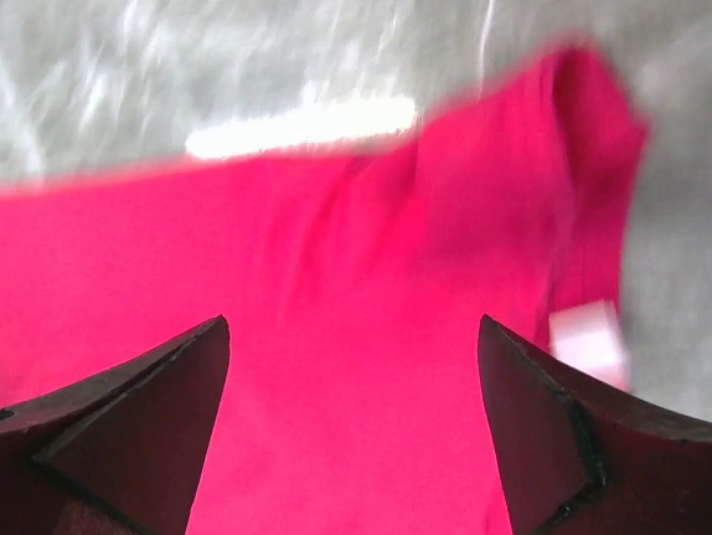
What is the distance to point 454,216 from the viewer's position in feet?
0.70

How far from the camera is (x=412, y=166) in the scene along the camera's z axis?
8.41 inches

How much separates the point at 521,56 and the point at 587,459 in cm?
16.6

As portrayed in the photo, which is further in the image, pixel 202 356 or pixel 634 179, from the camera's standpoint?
pixel 634 179

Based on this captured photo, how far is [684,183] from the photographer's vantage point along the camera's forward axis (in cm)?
18.6

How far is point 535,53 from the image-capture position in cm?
18.8

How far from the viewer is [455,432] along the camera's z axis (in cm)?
24.8

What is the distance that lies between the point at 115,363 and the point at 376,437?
0.17 meters

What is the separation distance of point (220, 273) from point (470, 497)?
0.18 m

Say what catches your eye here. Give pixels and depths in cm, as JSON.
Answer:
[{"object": "white neck label", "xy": [588, 334], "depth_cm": 20.2}, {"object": "shirt", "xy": [334, 286], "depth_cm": 24.0}]

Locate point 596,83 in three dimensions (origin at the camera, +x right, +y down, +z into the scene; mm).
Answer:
(92, -70, 182)

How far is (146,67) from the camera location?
0.790 feet

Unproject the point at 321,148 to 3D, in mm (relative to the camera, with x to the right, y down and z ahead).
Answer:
(-16, -55, 226)

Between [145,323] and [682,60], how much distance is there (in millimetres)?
287

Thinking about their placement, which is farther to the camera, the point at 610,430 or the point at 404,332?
the point at 404,332

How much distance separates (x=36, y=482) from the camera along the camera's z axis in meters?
0.07

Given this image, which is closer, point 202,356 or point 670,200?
point 202,356

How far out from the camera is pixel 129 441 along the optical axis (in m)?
0.09
